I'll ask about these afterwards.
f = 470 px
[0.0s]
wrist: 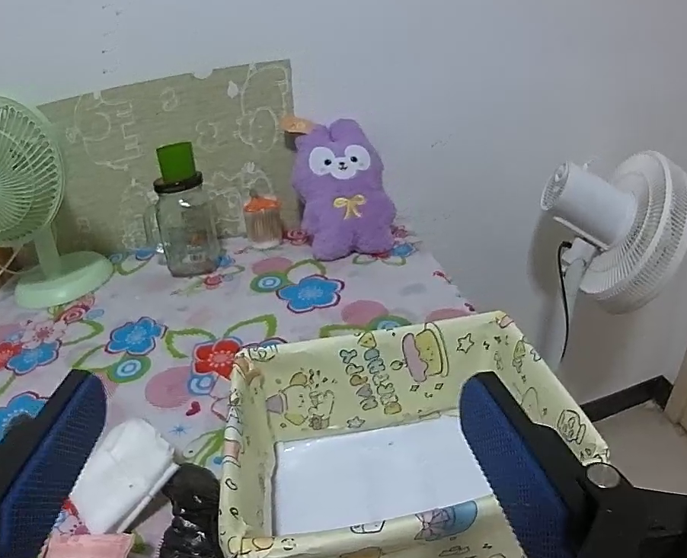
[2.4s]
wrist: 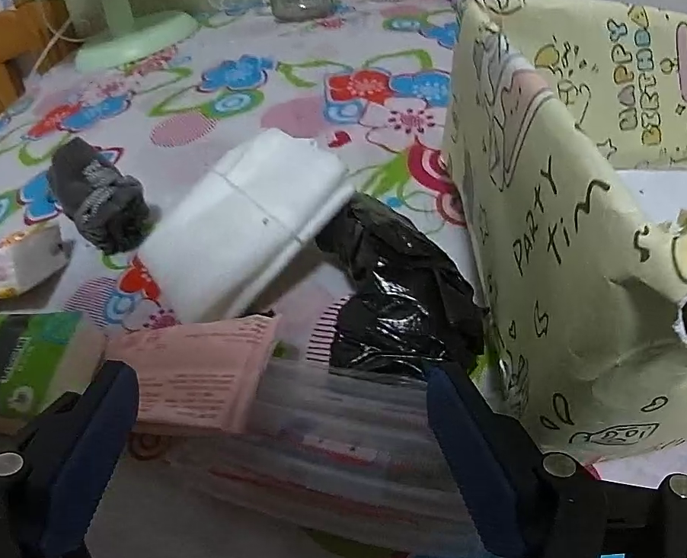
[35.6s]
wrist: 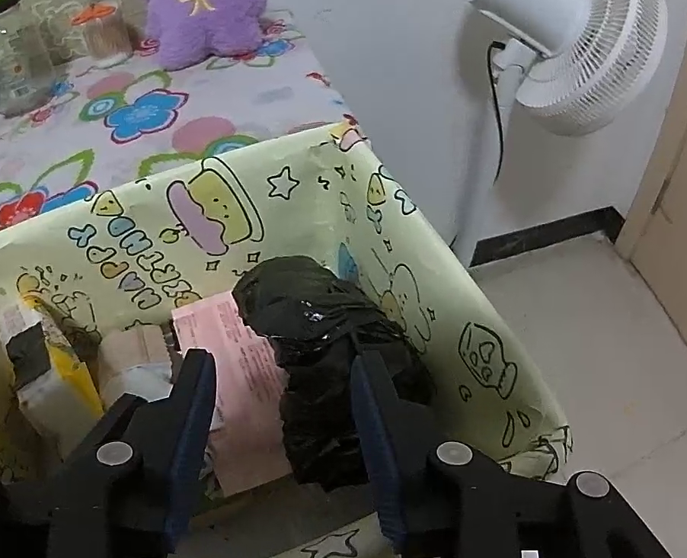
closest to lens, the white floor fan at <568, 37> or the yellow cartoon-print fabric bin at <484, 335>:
The yellow cartoon-print fabric bin
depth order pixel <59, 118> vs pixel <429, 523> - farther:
Pixel <59, 118>
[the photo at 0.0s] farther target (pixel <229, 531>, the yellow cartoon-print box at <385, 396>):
The yellow cartoon-print box at <385, 396>
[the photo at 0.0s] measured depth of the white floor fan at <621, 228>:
683 millimeters
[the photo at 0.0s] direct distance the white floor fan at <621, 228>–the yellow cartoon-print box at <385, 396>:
579 millimeters
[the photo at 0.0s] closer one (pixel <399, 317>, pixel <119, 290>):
Pixel <399, 317>
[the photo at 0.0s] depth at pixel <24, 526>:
62 millimeters
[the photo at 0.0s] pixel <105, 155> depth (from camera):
692 millimeters
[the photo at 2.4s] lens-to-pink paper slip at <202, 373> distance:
133 millimeters
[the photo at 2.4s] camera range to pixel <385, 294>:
153 millimeters
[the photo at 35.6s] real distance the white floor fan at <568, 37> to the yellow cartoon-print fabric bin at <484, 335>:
556 millimeters
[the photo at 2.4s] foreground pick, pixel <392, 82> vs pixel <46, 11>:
Pixel <392, 82>
